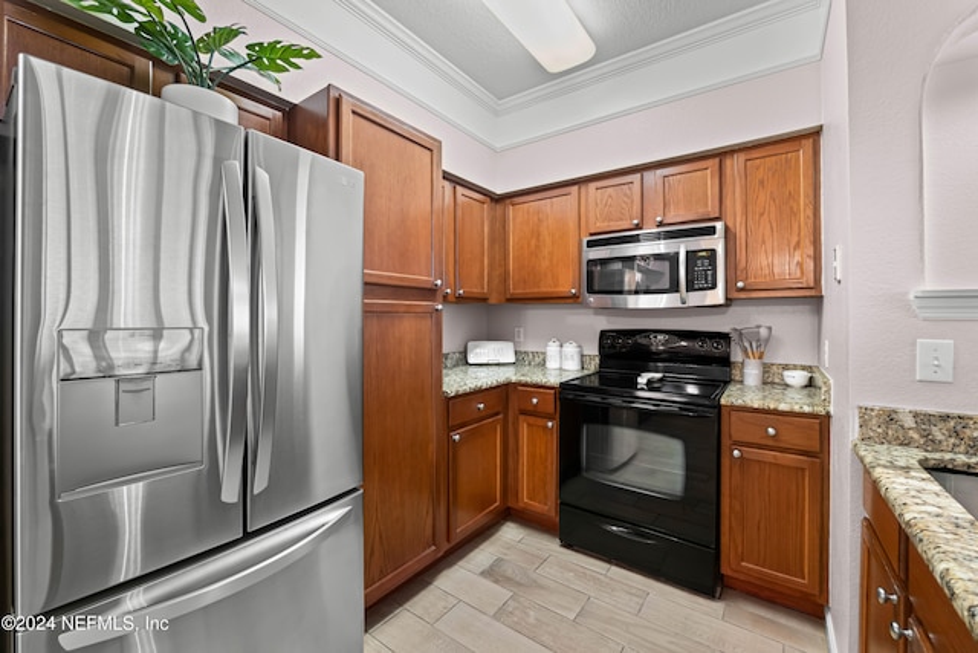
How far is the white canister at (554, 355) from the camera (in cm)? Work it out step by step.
Endpoints: (553, 338), (553, 369)
Real size ≈ 22.7 cm
Size in the image = 369 - 338 = 31 px
Focal length ≈ 420 px
Distance = focal length × real size / size in the image = 420 × 22.7 / 31 = 307.5 cm
